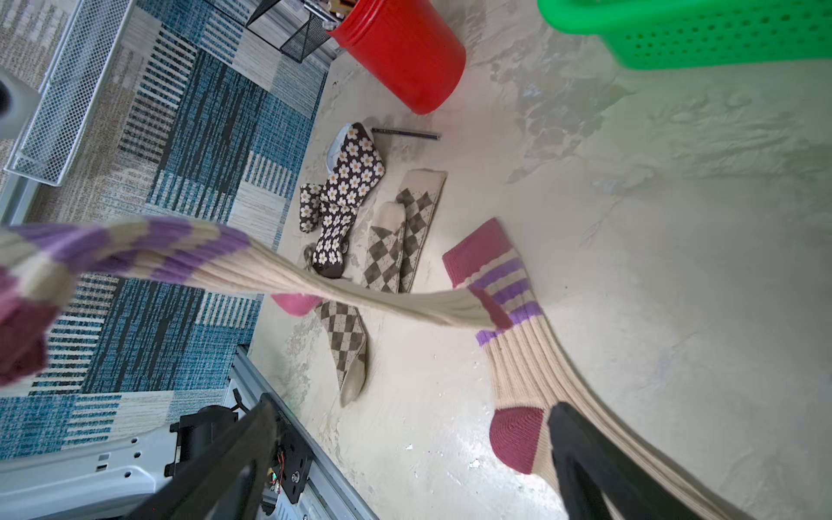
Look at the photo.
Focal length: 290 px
The left-right offset of the green basket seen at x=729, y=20 with respect to the end effector is 181 mm to the right.
From the fingertips, the distance to the sock seen at x=420, y=188 comes to 332 mm.
In the wrist camera image, the vertical offset of the green basket from the gripper's pointing line is 127 mm up.
